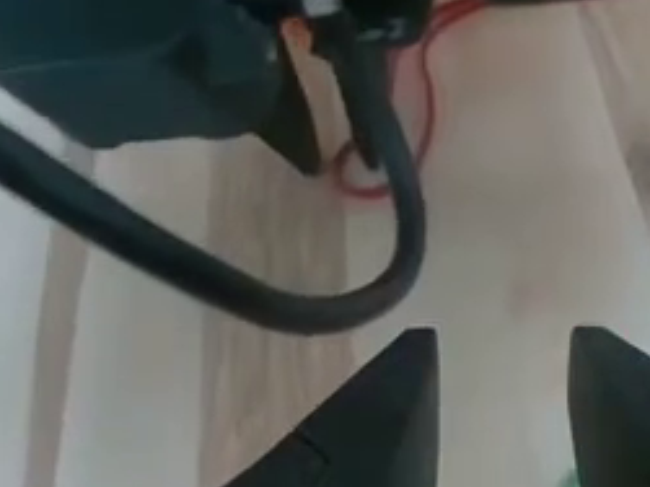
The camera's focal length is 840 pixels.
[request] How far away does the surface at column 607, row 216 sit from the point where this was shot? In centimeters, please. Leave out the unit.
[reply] 23.5
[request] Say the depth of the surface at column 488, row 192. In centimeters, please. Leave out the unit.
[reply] 25.2
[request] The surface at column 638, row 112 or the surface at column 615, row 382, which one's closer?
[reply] surface at column 615, row 382
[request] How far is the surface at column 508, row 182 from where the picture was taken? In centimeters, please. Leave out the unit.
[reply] 25.2
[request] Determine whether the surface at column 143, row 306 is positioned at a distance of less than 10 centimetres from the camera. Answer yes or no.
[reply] no
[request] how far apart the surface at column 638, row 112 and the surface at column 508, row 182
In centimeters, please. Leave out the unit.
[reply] 4.6
